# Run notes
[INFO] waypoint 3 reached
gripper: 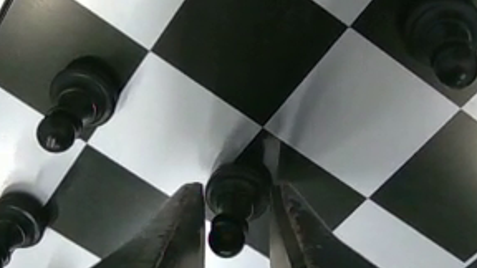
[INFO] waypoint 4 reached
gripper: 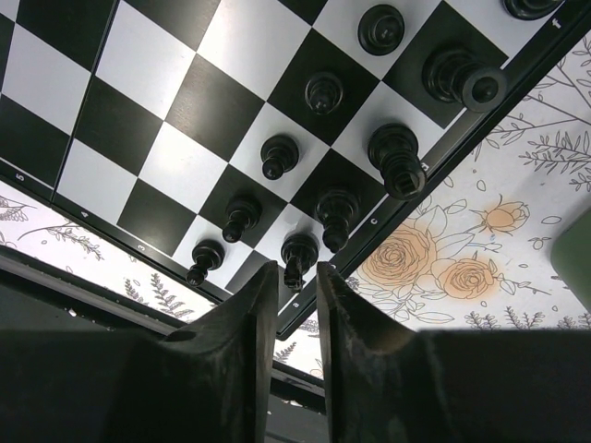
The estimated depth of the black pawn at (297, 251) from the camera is 16.5 centimeters.
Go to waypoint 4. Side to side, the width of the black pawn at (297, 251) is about 1.6 centimeters.
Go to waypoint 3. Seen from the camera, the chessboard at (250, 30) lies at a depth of 14.1 centimeters.
